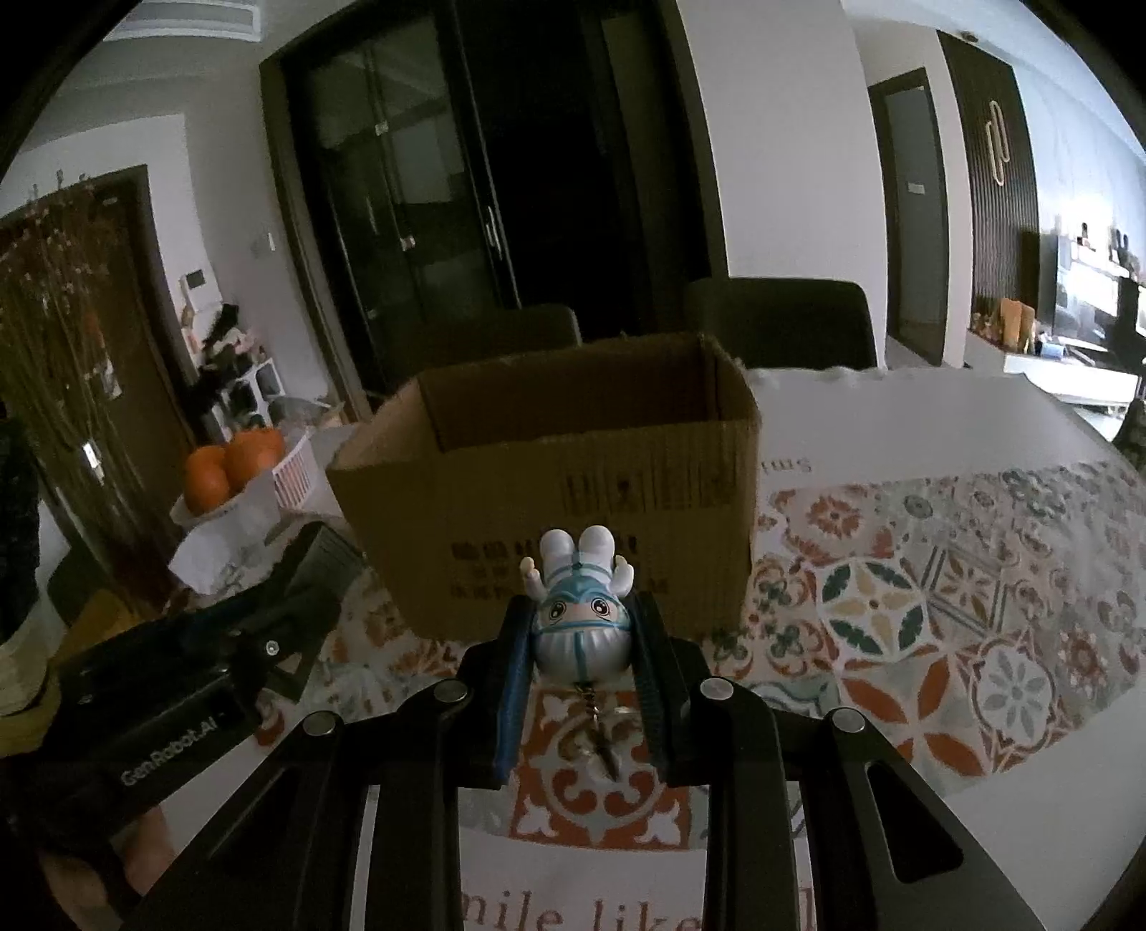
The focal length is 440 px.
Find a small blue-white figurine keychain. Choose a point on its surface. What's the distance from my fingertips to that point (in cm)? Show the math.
Where the fingertips would meet: at (582, 614), depth ≈ 12.9 cm
Small blue-white figurine keychain: at (582, 628), depth ≈ 9.9 cm
Forward = object depth - fingertip depth = 9.9 - 12.9 = -3.0 cm
Right of the fingertips ≈ 0.0 cm
Down from the fingertips ≈ -0.5 cm
Total distance = √(forward² + right² + down²) = √((-3.0)² + 0.0² + (-0.5)²) = 3.0 cm
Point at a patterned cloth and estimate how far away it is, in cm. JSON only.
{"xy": [921, 589], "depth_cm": 24.4}
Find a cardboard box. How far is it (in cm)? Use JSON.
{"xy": [634, 437], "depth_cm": 18.4}
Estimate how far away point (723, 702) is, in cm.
7.0
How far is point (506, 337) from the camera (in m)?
0.70
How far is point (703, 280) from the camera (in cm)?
72.8
